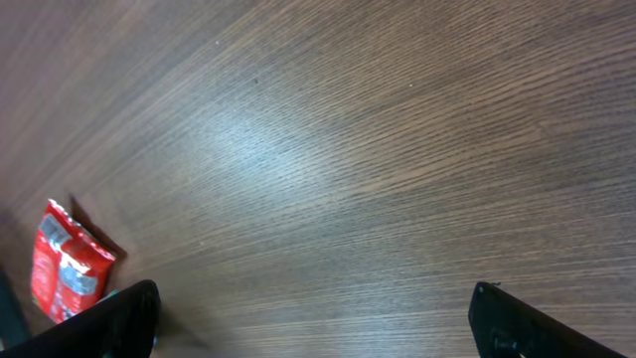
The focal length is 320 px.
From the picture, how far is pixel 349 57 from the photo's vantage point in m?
0.202

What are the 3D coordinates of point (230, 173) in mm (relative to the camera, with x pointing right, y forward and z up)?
(-69, 263, 4)

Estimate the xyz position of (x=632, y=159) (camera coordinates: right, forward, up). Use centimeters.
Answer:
(15.2, 15.3, 0.9)

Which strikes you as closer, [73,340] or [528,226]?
[73,340]

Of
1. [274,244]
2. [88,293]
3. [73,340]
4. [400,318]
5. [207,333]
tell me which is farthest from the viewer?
[88,293]

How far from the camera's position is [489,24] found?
0.547ft

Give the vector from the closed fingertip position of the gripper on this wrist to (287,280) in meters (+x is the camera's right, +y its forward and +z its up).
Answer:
(-0.022, 0.166, -0.048)

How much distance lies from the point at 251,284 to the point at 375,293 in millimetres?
110

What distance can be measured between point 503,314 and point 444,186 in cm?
12.3

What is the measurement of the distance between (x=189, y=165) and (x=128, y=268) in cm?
16.4

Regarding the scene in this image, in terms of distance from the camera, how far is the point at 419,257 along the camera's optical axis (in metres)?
0.209

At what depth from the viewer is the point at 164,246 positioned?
1.048 ft

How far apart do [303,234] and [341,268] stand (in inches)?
1.49

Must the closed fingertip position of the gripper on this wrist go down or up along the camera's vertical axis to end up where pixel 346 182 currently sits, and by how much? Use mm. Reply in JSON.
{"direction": "up", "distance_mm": 32}

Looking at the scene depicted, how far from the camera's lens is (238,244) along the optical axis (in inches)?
10.84

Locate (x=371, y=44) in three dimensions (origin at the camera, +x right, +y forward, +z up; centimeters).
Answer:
(3.4, 19.5, 8.1)

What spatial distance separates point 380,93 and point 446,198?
2.97 inches

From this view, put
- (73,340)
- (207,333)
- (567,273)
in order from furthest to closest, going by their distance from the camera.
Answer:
(207,333) > (567,273) > (73,340)

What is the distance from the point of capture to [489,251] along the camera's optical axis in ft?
0.623

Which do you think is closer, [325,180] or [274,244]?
[325,180]

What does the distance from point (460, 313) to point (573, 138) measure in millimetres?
121

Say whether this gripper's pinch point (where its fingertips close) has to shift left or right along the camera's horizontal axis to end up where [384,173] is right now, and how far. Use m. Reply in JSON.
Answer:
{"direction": "right", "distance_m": 0.045}

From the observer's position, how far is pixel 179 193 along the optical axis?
294 mm

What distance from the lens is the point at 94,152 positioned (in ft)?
1.110

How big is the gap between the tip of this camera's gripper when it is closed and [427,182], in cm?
12.8

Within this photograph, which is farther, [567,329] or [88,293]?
[88,293]

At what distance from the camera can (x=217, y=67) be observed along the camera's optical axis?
24.7 cm
